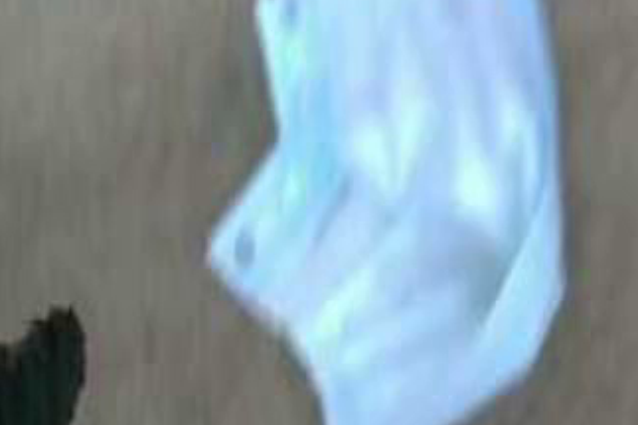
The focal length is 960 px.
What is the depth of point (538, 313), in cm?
27.1
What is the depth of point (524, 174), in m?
0.274
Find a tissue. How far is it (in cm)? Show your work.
Location: (403, 210)
Opposite edges: (208, 255), (561, 178)
Apparent size = sqrt((561 - 208)^2 + (255 - 178)^2) = 361 px
Physical size: about 10.8 cm
Distance from the camera = focal length * physical size / apparent size = 960 * 10.8 / 361 = 28.7 cm
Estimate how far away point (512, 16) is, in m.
0.286
